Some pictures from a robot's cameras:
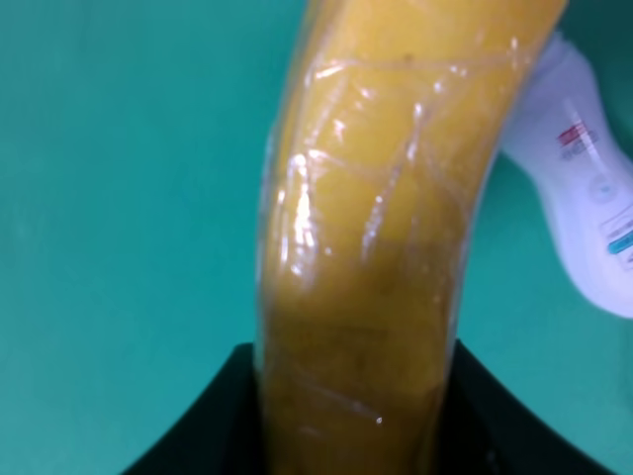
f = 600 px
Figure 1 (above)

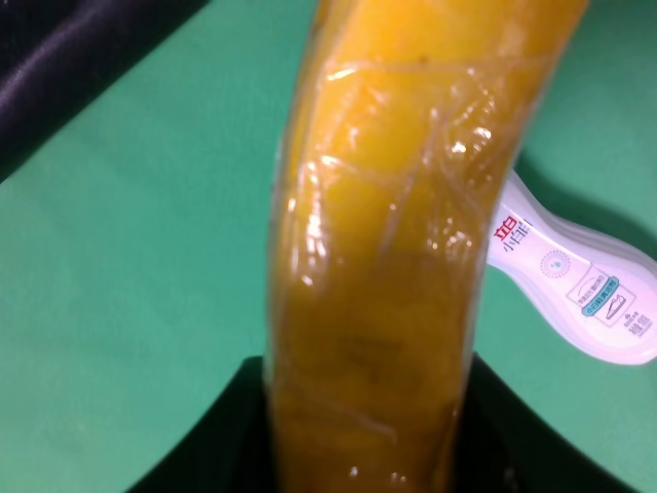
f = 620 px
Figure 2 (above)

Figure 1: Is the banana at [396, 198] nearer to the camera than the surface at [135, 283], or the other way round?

the banana at [396, 198]

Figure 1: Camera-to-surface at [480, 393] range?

approximately 10 cm

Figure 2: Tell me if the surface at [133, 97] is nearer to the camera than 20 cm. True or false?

false

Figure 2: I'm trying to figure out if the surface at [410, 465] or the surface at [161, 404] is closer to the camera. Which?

the surface at [410, 465]

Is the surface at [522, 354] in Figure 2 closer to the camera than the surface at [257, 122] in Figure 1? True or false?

false

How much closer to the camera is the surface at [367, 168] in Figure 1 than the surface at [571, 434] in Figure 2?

22 cm

